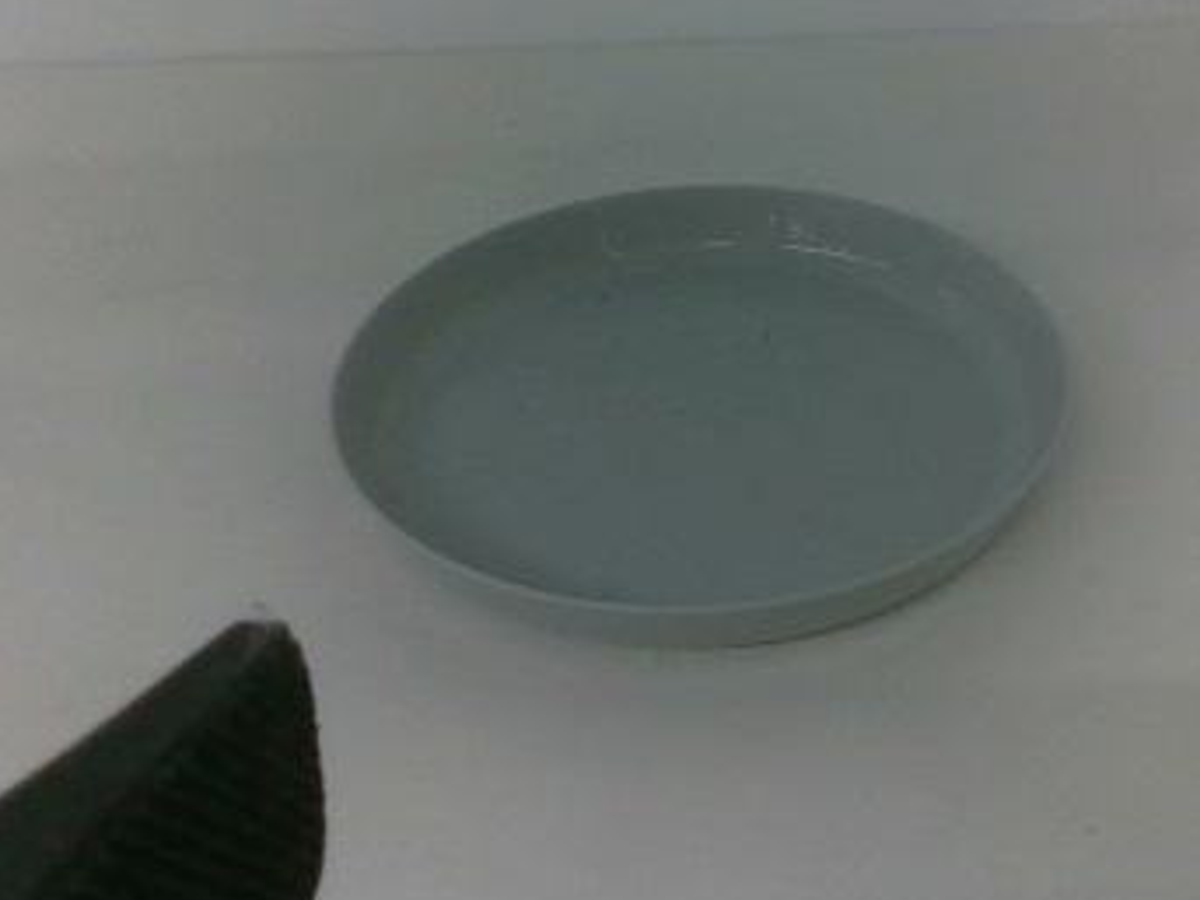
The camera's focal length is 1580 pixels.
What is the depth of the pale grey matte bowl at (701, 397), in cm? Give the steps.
True size ≈ 17.8 cm
Edge pixels: (334, 416), (1061, 416)
Size in pixels = 1061 − 334 = 727 px
Distance from the camera = focal length × true size / size in pixels = 1580 × 17.8 / 727 = 38.7 cm
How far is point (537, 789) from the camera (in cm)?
31.2
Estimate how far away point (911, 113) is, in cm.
56.4
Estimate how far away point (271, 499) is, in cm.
38.9
